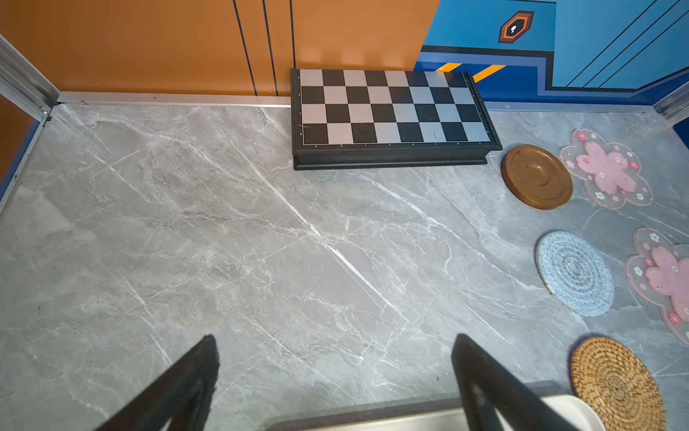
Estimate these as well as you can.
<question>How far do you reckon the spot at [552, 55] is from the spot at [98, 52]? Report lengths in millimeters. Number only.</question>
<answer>729</answer>
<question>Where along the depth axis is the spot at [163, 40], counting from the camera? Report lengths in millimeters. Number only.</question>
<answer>349</answer>
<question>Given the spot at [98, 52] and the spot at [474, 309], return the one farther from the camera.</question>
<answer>spot at [98, 52]</answer>
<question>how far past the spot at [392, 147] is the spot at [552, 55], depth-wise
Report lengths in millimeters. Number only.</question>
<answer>65</answer>
